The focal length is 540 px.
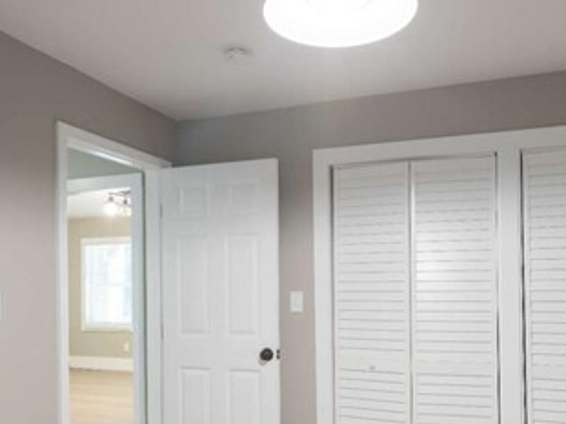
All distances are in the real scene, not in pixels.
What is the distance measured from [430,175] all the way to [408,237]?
360 millimetres

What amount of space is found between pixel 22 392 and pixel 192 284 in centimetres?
116

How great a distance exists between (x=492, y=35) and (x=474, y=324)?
4.69 feet

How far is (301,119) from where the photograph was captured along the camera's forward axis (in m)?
3.33

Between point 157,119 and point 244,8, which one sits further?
point 157,119

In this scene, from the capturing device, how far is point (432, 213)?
2938 mm

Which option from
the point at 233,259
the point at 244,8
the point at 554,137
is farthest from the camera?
the point at 233,259

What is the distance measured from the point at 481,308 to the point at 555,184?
74cm

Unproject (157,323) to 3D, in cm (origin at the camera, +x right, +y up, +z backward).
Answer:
(-78, -71, -340)

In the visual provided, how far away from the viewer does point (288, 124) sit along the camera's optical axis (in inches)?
132

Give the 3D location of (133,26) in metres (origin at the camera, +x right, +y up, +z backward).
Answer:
(-0.61, 0.76, -2.39)

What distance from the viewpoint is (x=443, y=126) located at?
2.99 metres

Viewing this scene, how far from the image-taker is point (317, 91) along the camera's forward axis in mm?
3141

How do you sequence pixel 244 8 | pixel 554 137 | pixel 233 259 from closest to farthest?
pixel 244 8
pixel 554 137
pixel 233 259

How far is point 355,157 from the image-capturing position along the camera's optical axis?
3138 millimetres

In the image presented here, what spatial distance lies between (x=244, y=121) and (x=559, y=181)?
1871mm

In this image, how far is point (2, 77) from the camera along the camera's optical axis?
96.2 inches

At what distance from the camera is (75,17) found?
2311 mm

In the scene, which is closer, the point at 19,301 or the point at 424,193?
the point at 19,301

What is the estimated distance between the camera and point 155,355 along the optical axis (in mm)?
3398

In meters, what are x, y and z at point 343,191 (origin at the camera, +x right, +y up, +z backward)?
(0.36, 0.11, -3.18)

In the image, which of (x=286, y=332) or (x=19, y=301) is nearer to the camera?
(x=19, y=301)

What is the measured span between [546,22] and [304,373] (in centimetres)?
219
